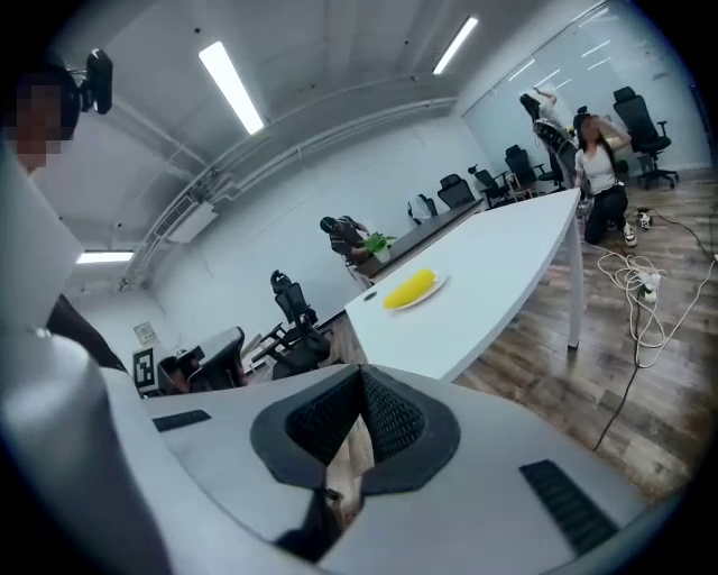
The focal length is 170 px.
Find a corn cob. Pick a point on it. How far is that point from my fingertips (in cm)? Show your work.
Where the fingertips would meet: at (350, 361), depth ≈ 10.7 cm
Corn cob: at (410, 289), depth ≈ 42.9 cm
Forward = object depth - fingertip depth = 42.9 - 10.7 = 32.2 cm
Right of the fingertips ≈ 13.4 cm
Down from the fingertips ≈ -3.4 cm
Straight-line distance = √(forward² + right² + down²) = √(32.2² + 13.4² + (-3.4)²) = 35.0 cm
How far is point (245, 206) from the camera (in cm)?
264.7
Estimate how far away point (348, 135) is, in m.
2.438
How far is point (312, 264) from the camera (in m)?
2.960
